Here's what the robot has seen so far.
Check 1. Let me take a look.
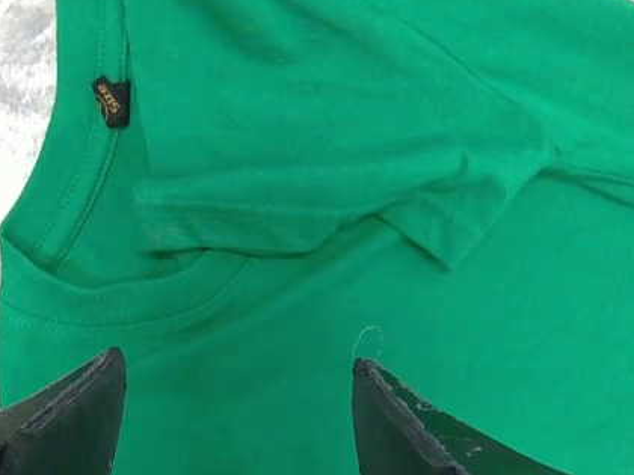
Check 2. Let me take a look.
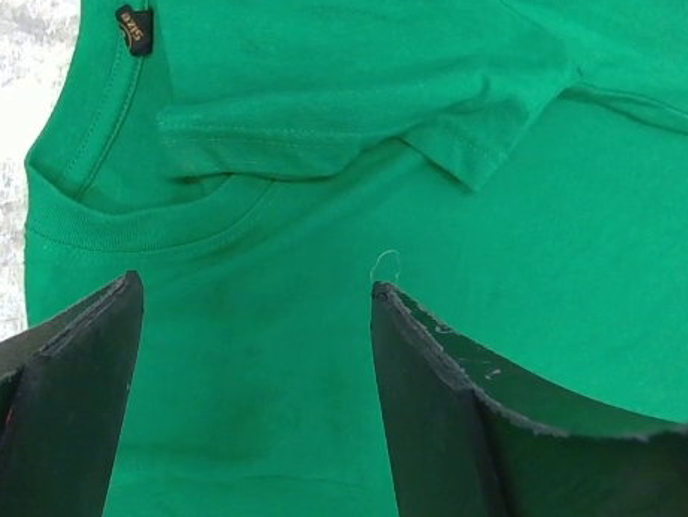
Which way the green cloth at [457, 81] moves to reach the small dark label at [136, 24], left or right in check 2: left.
